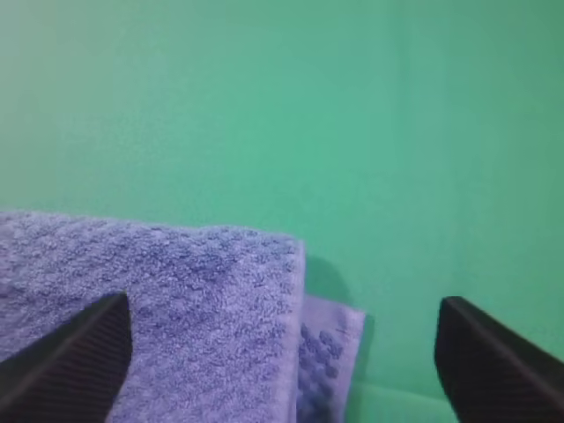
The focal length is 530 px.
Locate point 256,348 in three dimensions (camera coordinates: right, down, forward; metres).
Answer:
(-0.008, 0.056, 0.246)

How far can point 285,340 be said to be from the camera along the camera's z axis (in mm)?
245

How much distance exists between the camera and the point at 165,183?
0.954 ft

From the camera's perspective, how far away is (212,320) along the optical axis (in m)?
0.25

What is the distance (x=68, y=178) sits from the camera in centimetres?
29.0

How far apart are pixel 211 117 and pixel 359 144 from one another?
0.08 metres

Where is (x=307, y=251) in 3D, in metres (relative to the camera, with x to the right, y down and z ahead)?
(0.019, 0.013, 0.282)

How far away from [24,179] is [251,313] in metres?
0.14

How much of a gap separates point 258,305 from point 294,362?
3.1cm

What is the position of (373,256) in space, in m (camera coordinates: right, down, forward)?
(0.053, 0.016, 0.281)

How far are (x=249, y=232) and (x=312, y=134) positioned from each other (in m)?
0.07

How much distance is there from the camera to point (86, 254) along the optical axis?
0.25m

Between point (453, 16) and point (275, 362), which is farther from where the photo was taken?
point (453, 16)

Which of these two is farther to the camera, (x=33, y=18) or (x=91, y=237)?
(x=33, y=18)

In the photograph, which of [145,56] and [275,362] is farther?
[145,56]

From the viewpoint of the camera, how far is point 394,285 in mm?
277

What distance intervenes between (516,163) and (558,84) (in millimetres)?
58

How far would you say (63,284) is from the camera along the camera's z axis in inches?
9.67

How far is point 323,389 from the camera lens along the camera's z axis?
0.25 m

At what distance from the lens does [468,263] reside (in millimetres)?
281

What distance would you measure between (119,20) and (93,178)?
3.94 inches
